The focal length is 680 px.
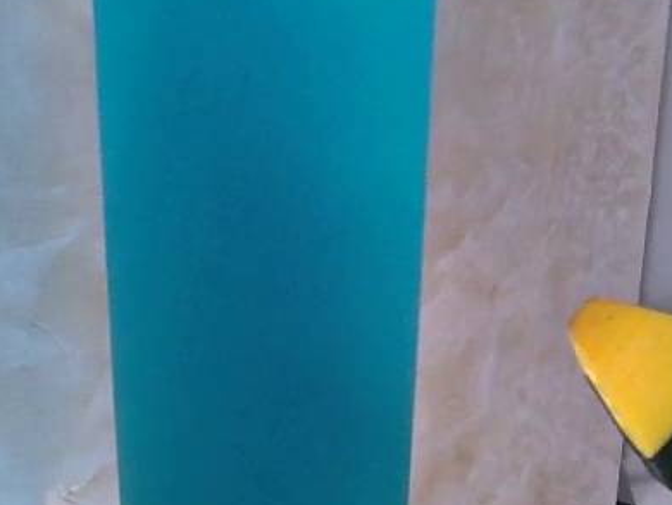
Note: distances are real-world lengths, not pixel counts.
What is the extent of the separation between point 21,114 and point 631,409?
0.756ft

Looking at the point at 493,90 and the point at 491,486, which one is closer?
the point at 493,90

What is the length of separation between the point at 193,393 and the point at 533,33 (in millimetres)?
340

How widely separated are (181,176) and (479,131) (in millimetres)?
285

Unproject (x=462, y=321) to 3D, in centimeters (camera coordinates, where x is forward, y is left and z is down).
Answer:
(32.9, -6.0, 3.3)

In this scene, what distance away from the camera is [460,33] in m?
0.301

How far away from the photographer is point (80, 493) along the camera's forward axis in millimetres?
171

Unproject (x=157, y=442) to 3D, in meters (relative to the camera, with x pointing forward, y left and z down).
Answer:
(0.057, 0.016, 0.017)

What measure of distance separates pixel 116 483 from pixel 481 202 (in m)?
0.217

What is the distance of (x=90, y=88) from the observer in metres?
0.166

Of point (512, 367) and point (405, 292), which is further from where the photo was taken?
point (512, 367)

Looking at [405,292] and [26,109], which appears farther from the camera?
[26,109]

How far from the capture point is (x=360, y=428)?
6.0 cm

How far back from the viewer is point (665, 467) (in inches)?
10.28

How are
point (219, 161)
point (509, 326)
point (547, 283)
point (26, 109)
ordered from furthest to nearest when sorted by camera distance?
point (547, 283) > point (509, 326) > point (26, 109) > point (219, 161)

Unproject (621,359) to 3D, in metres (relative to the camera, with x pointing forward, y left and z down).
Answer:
(0.258, -0.104, 0.040)

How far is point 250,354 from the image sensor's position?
5.6cm

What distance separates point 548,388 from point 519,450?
47mm

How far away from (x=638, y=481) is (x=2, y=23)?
0.641 meters

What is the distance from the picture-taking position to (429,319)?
30.6cm

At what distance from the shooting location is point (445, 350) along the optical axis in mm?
319

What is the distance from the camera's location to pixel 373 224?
0.059 m

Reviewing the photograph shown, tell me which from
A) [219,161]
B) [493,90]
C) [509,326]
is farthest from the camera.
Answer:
[509,326]
